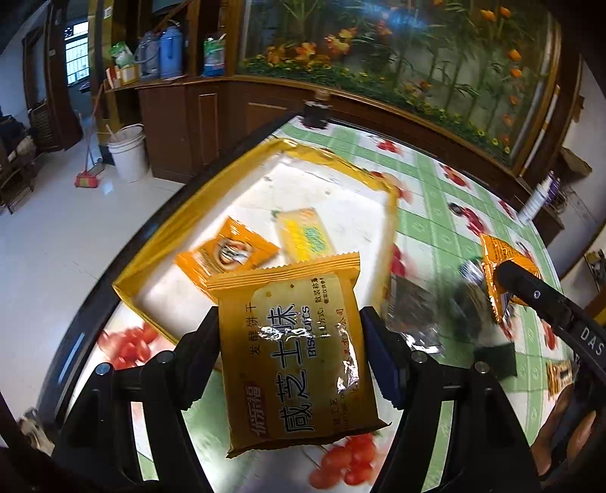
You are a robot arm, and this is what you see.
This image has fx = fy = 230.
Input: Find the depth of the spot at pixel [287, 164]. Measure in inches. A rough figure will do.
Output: 13 inches
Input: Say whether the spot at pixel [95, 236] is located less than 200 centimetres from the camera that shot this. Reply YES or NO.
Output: YES
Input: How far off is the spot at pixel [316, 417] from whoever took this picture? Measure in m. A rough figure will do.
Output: 0.08 metres
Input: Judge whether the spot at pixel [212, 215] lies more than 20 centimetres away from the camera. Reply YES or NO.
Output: YES
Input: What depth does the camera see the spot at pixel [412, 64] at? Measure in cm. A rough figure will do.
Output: 79 centimetres
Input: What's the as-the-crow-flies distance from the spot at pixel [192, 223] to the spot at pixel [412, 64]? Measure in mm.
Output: 1295 millimetres
